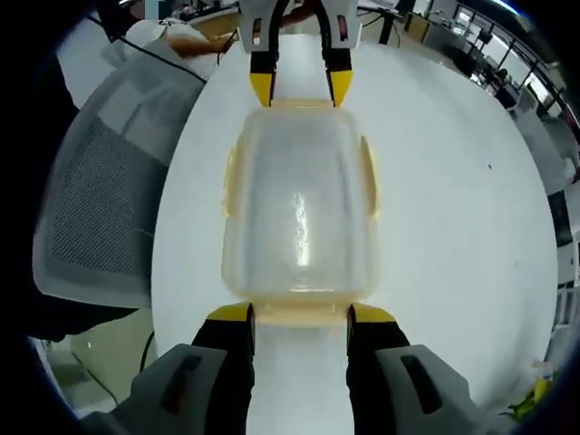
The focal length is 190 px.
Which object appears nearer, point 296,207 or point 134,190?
point 296,207

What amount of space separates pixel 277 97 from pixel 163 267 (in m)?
0.301

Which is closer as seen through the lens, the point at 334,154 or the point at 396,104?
the point at 334,154

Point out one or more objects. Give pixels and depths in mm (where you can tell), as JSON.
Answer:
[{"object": "container", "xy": [299, 208], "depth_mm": 173}, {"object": "mesh chair", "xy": [91, 199]}]

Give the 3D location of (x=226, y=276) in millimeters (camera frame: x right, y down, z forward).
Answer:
(-73, 59, 183)

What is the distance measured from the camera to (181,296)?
18.0 centimetres

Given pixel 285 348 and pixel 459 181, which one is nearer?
pixel 285 348

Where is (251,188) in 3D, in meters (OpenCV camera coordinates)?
(-0.043, -0.030, 0.178)

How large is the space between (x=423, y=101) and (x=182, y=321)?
0.559 metres

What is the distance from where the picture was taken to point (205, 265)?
19.1cm

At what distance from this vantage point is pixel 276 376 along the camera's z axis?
0.505 feet

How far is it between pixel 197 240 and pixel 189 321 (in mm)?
96

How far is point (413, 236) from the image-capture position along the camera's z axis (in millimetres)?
198

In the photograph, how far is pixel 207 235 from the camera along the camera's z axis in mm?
202

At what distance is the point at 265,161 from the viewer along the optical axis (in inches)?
7.31

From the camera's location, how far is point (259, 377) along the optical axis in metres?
0.153

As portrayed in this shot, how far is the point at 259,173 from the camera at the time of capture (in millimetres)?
182

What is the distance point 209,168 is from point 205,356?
22.7cm
